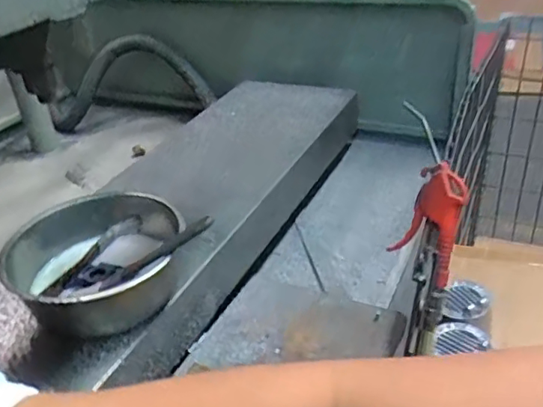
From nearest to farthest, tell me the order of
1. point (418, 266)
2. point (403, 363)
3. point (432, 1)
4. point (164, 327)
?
point (403, 363), point (418, 266), point (164, 327), point (432, 1)

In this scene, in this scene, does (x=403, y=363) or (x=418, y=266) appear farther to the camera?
(x=418, y=266)

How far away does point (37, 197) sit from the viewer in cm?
107.7

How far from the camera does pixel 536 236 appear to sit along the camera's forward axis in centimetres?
148.3

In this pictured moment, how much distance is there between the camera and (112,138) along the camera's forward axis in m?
1.274

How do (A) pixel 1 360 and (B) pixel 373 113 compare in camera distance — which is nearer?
(A) pixel 1 360

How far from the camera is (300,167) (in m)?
1.104

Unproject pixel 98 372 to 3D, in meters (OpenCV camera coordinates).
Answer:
(-0.168, 0.164, 0.542)

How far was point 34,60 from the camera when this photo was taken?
32.1 centimetres

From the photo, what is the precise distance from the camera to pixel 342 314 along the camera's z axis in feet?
2.091

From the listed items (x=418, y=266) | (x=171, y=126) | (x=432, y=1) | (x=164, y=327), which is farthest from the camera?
(x=171, y=126)

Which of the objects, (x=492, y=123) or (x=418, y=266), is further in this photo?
(x=492, y=123)

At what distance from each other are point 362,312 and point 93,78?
934 mm

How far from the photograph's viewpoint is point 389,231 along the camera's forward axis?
0.866 m

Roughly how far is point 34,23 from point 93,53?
3.332 ft

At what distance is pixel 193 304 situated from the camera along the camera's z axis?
2.138 ft

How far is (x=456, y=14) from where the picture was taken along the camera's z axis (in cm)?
88.6

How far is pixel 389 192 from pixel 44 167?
69.1cm

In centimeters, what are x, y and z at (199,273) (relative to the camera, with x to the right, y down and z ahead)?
(-8.5, 8.2, 65.5)

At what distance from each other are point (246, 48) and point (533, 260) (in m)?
0.688

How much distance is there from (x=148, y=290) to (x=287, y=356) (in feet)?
0.537

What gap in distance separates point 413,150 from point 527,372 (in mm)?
795

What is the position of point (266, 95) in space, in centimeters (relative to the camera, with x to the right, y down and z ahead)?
(-1.0, -20.5, 105.0)
